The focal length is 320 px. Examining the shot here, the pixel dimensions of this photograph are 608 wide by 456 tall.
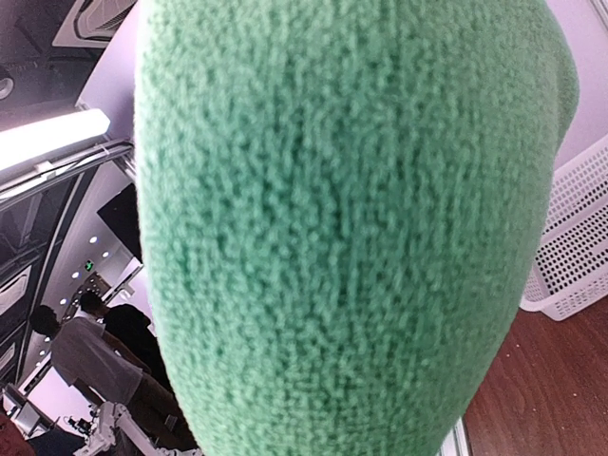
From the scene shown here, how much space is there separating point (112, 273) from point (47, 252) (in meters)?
1.099

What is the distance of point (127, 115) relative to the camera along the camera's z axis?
0.596m

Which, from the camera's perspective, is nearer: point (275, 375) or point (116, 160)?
point (275, 375)

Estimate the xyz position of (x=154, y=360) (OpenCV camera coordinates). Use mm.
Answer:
(-1247, 1085, 2245)

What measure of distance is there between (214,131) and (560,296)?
470 millimetres

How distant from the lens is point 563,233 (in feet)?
1.579

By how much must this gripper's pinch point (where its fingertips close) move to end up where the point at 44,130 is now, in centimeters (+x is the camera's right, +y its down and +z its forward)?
(-42.7, -20.8, 28.8)

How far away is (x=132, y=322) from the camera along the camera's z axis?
7.910 ft

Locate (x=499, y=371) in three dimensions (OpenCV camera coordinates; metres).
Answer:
(0.305, 0.233, 0.417)

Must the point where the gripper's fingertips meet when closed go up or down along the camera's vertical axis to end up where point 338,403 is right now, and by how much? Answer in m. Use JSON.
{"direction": "up", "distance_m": 0.021}

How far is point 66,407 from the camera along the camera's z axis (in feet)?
7.183

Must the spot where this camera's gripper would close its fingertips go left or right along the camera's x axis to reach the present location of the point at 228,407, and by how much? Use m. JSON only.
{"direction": "left", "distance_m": 0.017}

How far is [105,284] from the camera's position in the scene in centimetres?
392.1

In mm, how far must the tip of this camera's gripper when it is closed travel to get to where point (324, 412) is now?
42

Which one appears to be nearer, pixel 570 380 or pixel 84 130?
pixel 570 380

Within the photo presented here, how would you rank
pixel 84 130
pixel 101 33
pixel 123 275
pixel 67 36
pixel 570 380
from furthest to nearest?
1. pixel 123 275
2. pixel 101 33
3. pixel 67 36
4. pixel 84 130
5. pixel 570 380

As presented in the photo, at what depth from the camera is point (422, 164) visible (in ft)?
0.160

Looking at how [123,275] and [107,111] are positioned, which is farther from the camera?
[123,275]

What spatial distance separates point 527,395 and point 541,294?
0.514 ft

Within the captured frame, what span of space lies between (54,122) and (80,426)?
320.0 cm

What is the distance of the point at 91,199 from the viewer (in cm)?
319.4

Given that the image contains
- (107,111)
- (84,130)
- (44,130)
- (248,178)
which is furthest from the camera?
(107,111)

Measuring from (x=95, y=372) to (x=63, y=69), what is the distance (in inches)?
86.05

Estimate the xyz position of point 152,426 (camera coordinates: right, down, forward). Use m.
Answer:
(-1.265, 1.618, 2.048)

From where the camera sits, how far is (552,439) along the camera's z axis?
0.870 feet

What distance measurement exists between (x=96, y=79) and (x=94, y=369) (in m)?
1.949

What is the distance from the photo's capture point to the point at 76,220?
3.185m
